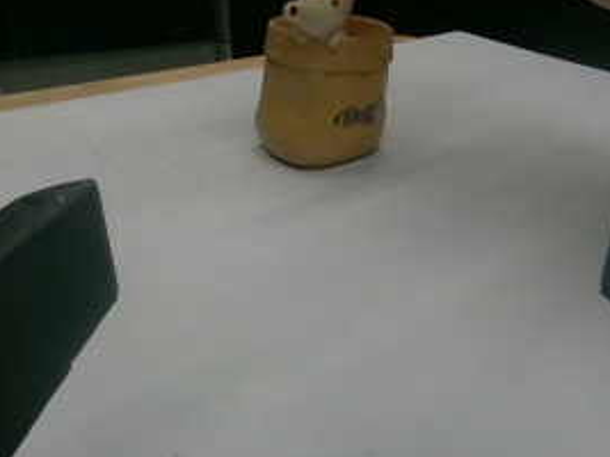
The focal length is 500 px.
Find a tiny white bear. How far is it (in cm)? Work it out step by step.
Location: (314, 12)
Opposite edges: (298, 37), (338, 0)
Apparent size = √((338 - 298)² + (37 - 0)²) = 54 px
Physical size ≈ 2.8 cm
Distance = focal length × physical size / apparent size = 500 × 2.8 / 54 = 25.9 cm
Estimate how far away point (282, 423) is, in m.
0.157
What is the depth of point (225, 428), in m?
0.155
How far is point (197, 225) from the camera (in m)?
0.249
